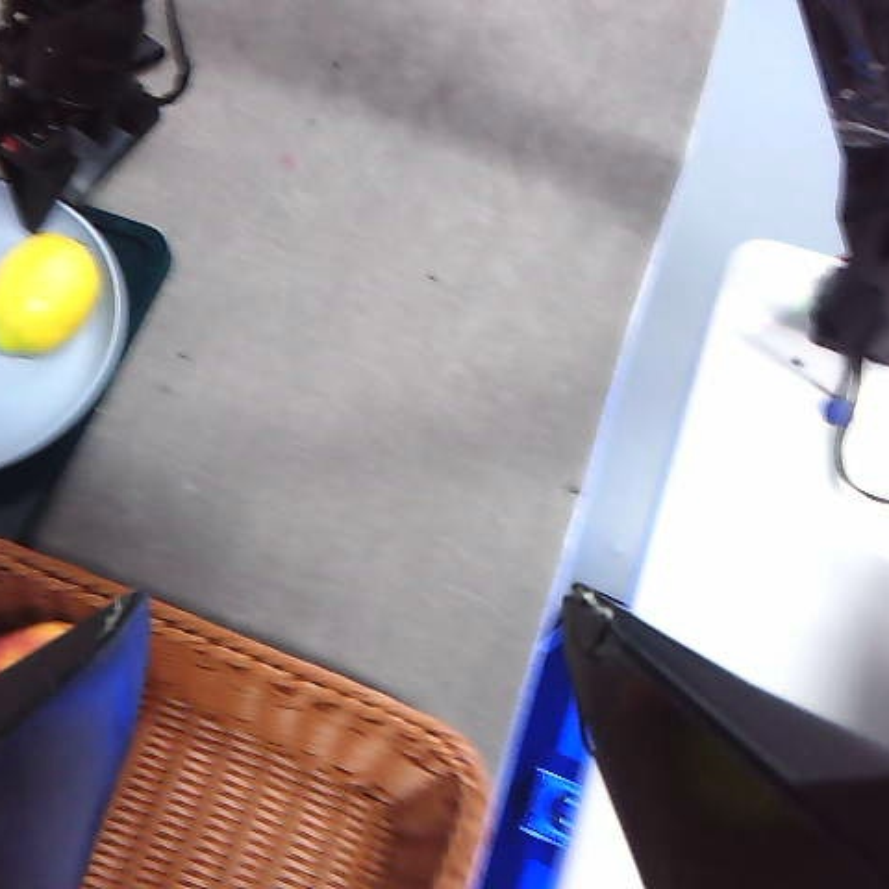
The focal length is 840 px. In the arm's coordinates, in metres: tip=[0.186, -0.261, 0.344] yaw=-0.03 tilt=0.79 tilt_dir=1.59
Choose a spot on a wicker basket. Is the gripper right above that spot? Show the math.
Wicker basket: pixel (254, 760)
Where the gripper would land: (396, 777)
Gap right in the picture ≈ -0.008 m
Gap up in the picture ≈ -0.018 m (as if seen from straight overhead; perspective puts the point's pixel above the landing spot)
Picture right, in the arm's axes = (cos(yaw), sin(yaw)) = (cos(-0.03), sin(-0.03)) = (1.000, -0.030)
Picture up, in the arm's axes = (-sin(yaw), cos(yaw)) = (0.030, 1.000)
Move = gap right * picture right + gap up * picture up = -0.008 * (1.000, -0.030) + (-0.018) * (0.030, 1.000) = (-0.009, -0.018) m
New position = tip + move = (0.186, -0.261) + (-0.009, -0.018) = (0.177, -0.279) m
Length of the move = sqrt((-0.009)^2 + (-0.018)^2) = 0.02012 m
Lined up (within 0.02 m)? 0.02012 >= 0.02, so no
